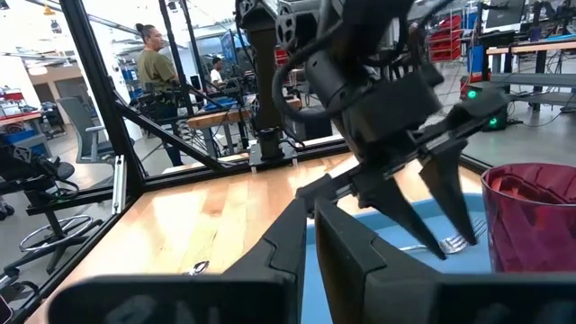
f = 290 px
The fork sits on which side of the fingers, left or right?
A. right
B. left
A.

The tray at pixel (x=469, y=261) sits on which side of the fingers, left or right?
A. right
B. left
A.

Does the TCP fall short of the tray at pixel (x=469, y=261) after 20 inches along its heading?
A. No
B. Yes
A.

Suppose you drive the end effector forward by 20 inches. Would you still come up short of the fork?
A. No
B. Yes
A.

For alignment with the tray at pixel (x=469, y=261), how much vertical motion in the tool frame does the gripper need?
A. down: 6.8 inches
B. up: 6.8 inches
A.

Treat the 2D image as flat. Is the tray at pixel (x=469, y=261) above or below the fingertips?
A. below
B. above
A.

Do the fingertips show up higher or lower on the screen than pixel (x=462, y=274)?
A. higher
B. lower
A.

